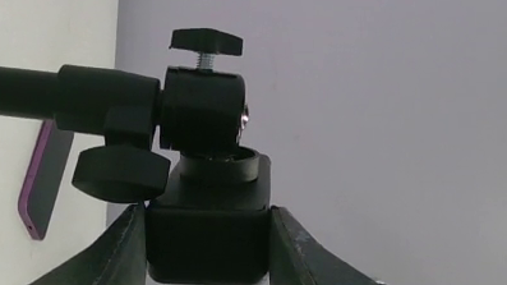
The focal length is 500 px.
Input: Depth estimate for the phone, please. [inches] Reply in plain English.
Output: Relative to the camera, the phone sits at a depth of 19.9 in.
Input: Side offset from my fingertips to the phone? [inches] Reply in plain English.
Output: The lateral offset of the phone from the gripper fingertips is 6.3 in left.
